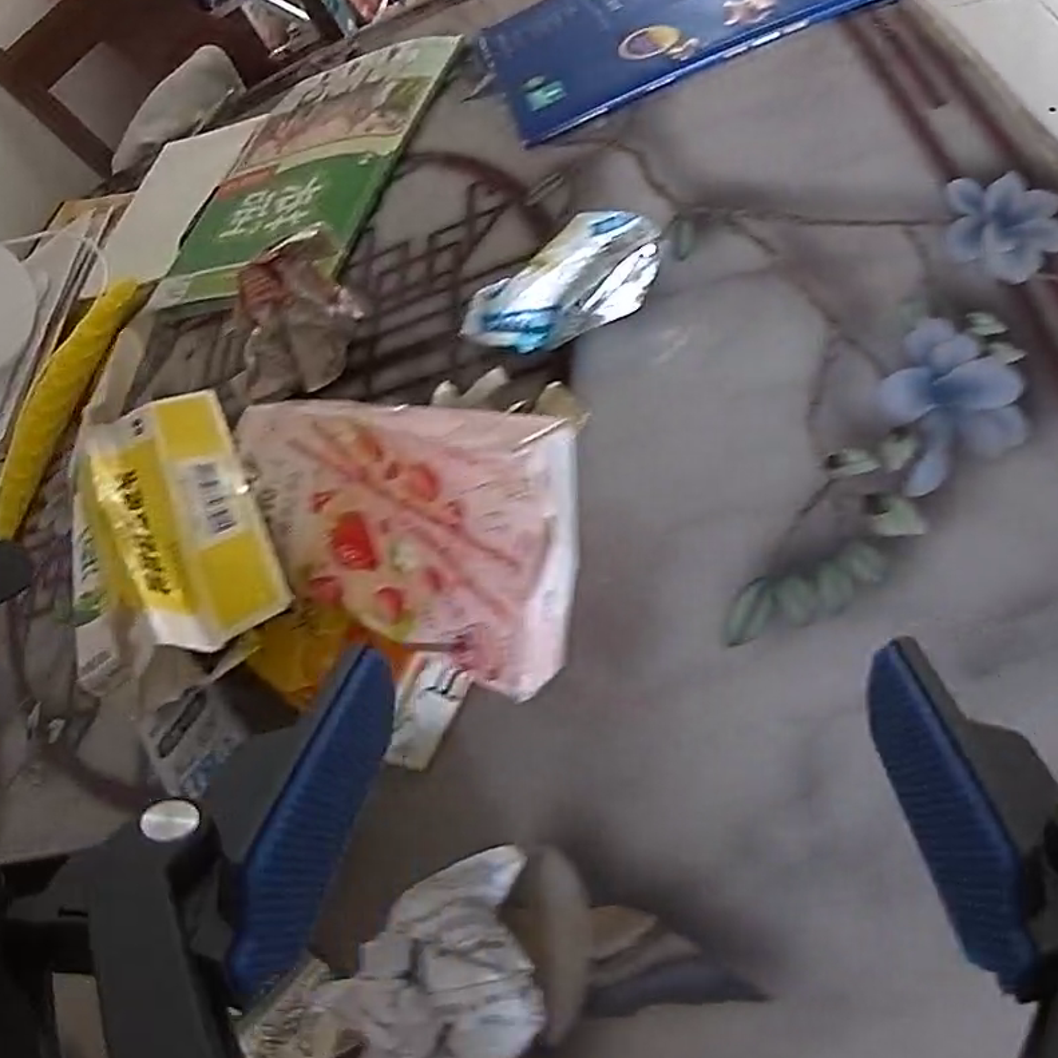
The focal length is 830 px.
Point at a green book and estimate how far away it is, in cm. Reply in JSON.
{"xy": [319, 177], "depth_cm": 50.8}
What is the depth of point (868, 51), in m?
0.408
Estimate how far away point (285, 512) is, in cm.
27.0
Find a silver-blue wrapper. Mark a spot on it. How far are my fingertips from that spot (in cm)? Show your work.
Where the fingertips would meet: pixel (638, 666), depth: about 12.9 cm
Silver-blue wrapper: pixel (566, 284), depth: about 34.1 cm
Forward = object depth - fingertip depth = 34.1 - 12.9 = 21.2 cm
Right of the fingertips: about -2.8 cm
Down from the fingertips: about -10.1 cm
Distance = sqrt(forward^2 + right^2 + down^2) = sqrt(21.2^2 + (-2.8)^2 + (-10.1)^2) = 23.6 cm
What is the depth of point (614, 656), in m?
0.279
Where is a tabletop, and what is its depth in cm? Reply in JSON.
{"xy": [907, 538], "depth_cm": 26.5}
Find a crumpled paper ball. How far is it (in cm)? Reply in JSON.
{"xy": [452, 993], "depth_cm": 18.8}
